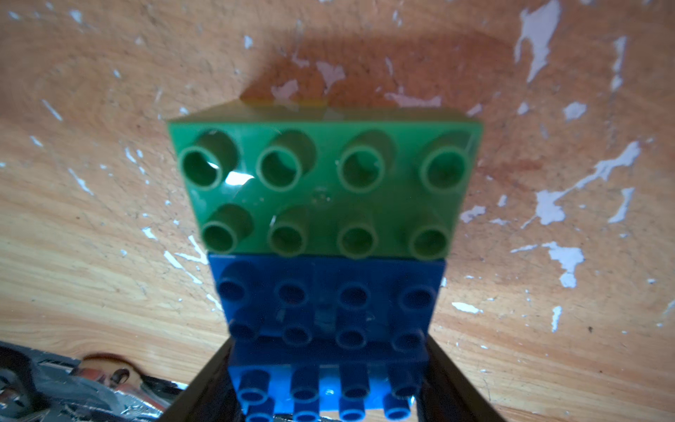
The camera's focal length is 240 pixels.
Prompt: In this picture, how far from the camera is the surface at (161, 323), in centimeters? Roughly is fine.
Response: 14 centimeters.

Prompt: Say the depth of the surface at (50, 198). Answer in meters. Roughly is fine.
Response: 0.11 meters.

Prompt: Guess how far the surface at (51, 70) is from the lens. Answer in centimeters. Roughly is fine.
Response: 8 centimeters.

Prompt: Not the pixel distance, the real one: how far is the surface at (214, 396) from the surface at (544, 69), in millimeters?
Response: 133 millimeters.

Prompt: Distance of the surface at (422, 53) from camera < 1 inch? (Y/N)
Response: N.

